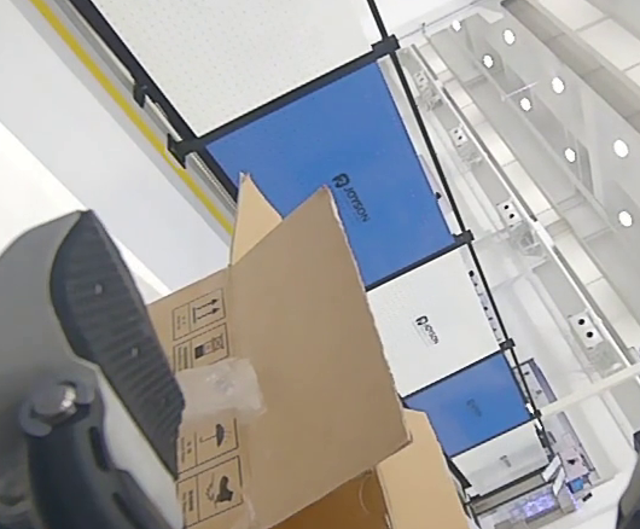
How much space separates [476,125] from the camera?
25.770ft

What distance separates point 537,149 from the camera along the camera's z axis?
7785 mm

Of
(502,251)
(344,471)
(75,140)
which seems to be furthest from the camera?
(502,251)

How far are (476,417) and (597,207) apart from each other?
4013 mm

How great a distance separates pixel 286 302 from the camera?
44.2 centimetres

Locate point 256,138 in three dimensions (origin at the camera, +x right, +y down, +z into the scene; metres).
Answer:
(-0.309, -0.627, 2.877)

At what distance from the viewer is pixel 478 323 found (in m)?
4.210

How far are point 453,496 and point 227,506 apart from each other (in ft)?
1.436

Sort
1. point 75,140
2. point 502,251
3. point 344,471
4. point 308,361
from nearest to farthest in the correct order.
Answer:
point 344,471 → point 308,361 → point 75,140 → point 502,251

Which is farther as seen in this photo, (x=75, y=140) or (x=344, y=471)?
(x=75, y=140)

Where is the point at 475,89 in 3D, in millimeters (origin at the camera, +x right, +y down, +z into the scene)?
(2258, -2549, 8091)

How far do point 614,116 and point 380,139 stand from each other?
4891mm

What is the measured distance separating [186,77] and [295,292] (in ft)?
7.887

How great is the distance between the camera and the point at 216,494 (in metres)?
0.372

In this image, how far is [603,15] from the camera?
6461mm

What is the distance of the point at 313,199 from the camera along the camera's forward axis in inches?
18.79

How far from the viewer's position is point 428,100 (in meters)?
7.893

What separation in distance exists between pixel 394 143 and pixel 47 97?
165.5 centimetres

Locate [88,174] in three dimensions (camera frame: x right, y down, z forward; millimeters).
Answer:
(-797, -313, 2069)

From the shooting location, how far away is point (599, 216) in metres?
7.432

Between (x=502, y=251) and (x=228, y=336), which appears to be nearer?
(x=228, y=336)

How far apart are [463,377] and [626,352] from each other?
10.751ft

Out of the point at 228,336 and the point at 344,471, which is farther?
the point at 228,336
